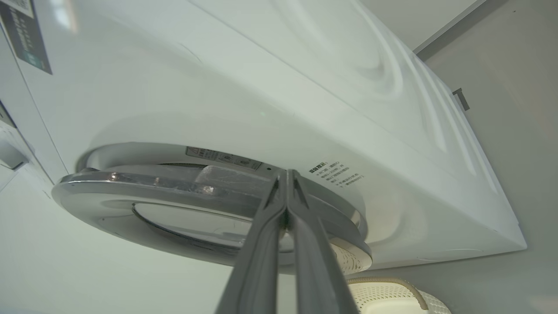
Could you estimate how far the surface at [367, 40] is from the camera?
278 millimeters.
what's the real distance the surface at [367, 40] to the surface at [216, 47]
237 millimeters.
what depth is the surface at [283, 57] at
151 millimeters.
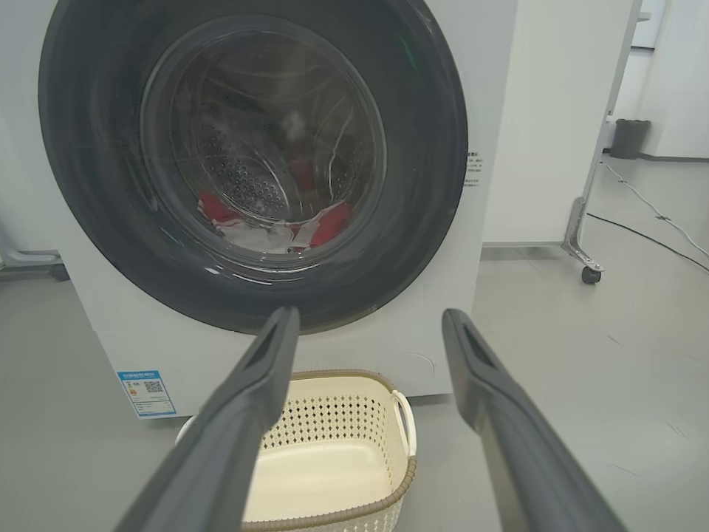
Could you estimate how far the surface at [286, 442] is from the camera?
550 millimeters.
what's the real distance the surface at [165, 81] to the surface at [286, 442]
500 millimeters.
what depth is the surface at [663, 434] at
558 millimeters.
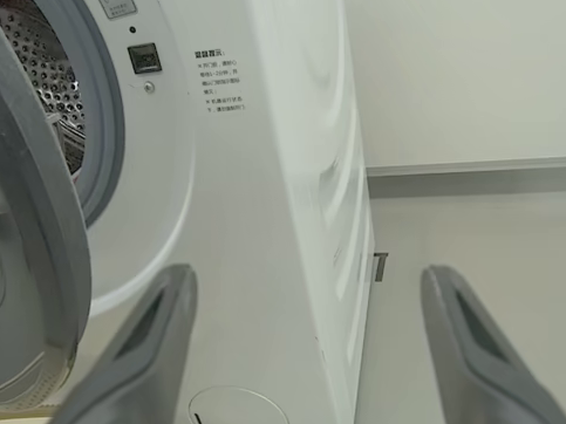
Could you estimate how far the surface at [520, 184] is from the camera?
1007 millimeters.
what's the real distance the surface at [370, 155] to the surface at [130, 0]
665 millimeters.
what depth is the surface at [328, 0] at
604 millimeters.
